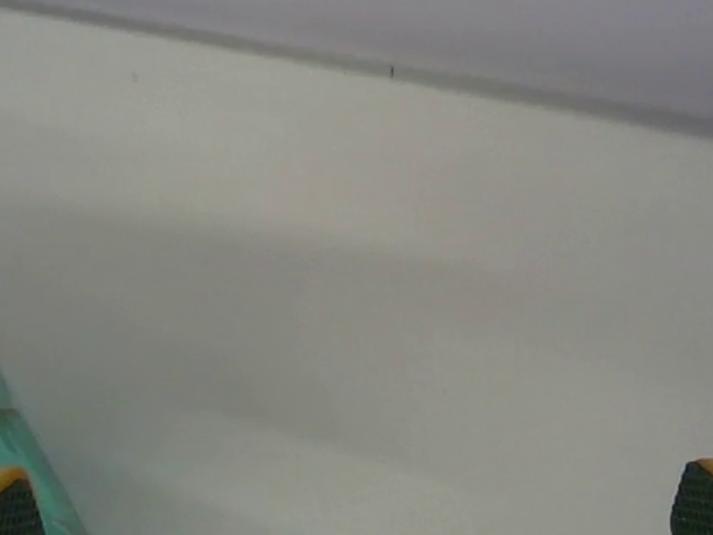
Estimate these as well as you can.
camera depth of the point at <559, 81> ... 19.7 inches.
camera depth of the point at <508, 281> ... 16.5 inches.
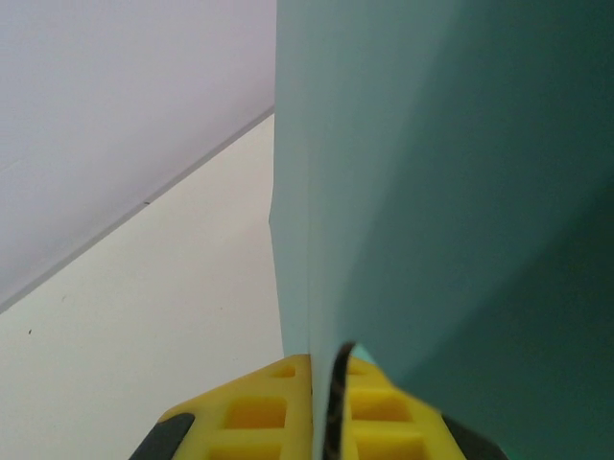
camera depth of the point at <168, 211> ... 19.1 inches.
camera depth of the point at <105, 210> ... 19.6 inches.
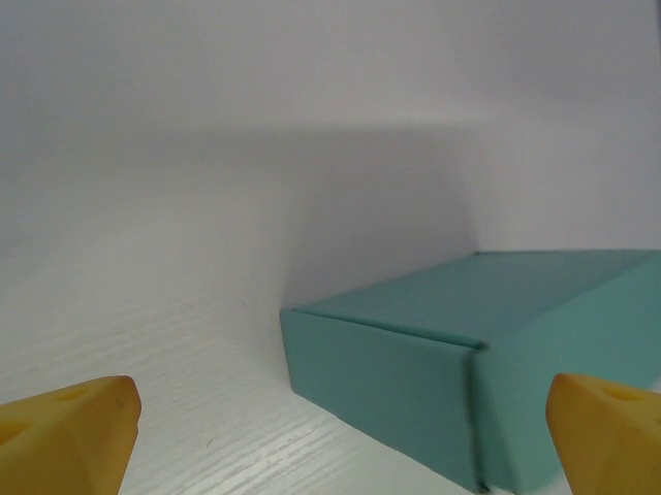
camera depth of the paper box near <485, 350> ... 4.1 inches.
camera depth of the point at <171, 271> ... 6.3 inches.
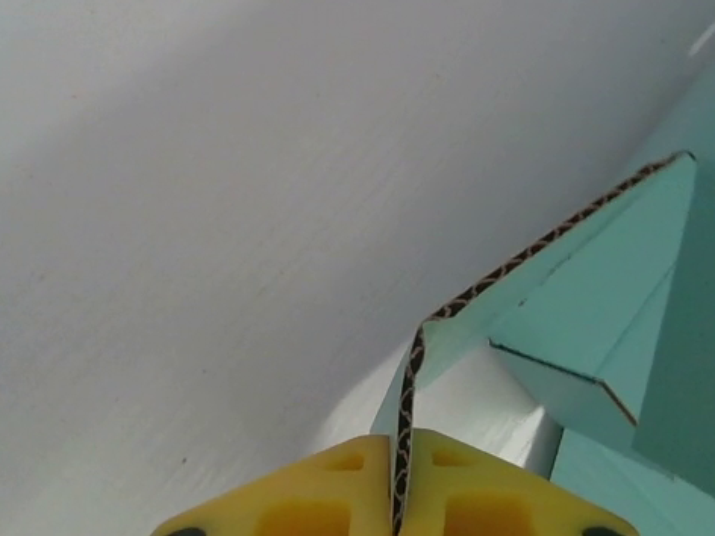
camera depth of the point at <652, 105> ... 8.4 inches.
camera depth of the point at <240, 182> ... 6.7 inches.
